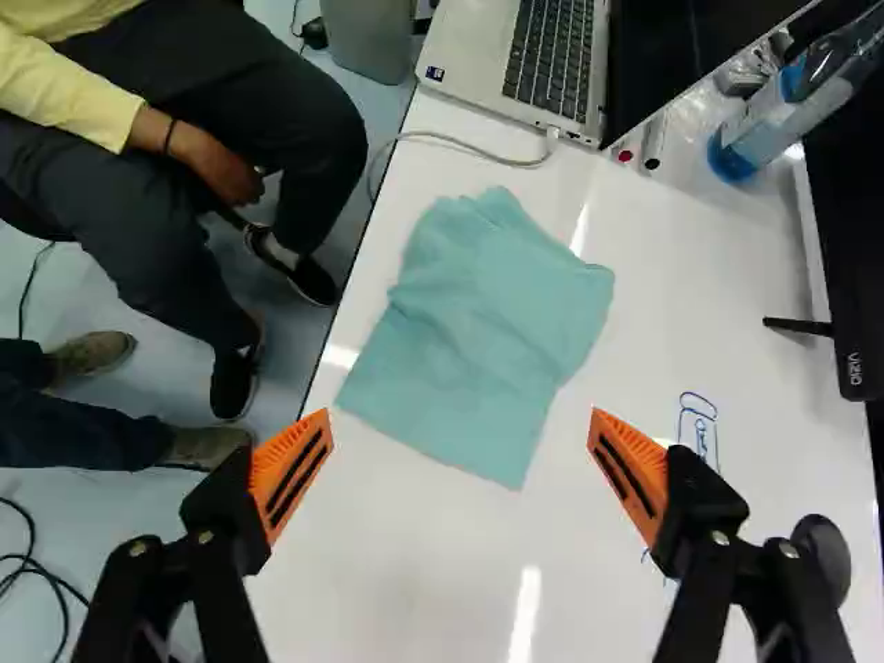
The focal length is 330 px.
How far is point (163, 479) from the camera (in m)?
0.84
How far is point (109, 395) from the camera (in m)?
0.87
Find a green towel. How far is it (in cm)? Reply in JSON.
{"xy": [477, 333], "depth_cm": 27.5}
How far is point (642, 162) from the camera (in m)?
0.40
